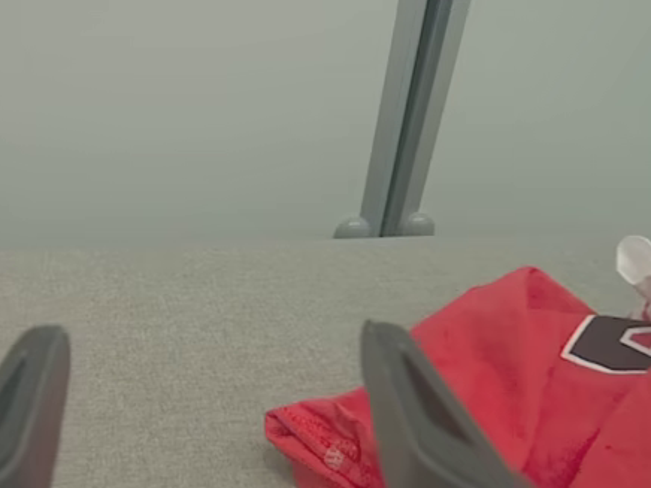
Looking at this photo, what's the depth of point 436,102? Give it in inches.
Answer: The depth is 30.6 in.
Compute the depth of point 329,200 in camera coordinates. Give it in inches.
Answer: 30.8 in or so.
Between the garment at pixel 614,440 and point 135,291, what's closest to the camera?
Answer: Closer: the garment at pixel 614,440
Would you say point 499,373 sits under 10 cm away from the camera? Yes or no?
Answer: No.
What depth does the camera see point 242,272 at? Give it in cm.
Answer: 42.8 cm or so.
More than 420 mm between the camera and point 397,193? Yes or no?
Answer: Yes.
